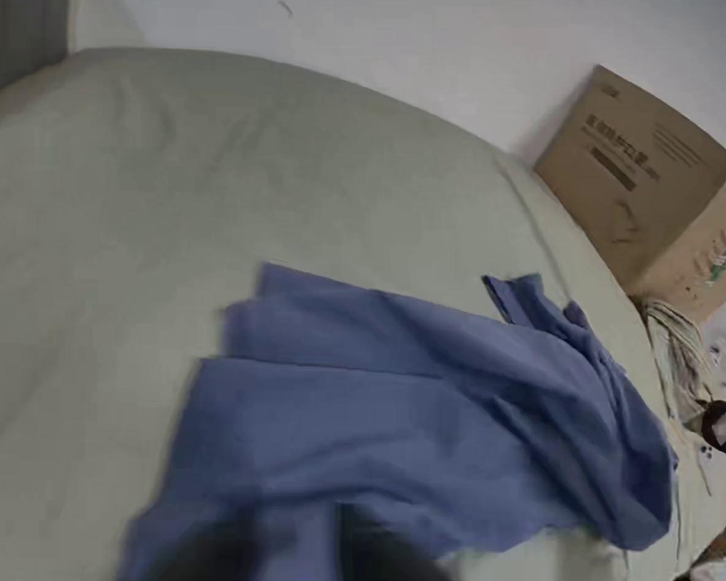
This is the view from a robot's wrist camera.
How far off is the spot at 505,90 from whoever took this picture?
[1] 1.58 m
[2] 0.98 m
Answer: 2
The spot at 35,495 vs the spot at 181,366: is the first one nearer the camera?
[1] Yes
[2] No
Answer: 1
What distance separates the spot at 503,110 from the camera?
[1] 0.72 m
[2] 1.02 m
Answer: 2
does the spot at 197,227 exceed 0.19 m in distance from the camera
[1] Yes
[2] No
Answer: 1
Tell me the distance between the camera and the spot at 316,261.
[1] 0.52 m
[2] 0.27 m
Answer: 2
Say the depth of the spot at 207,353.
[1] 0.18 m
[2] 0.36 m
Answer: 1
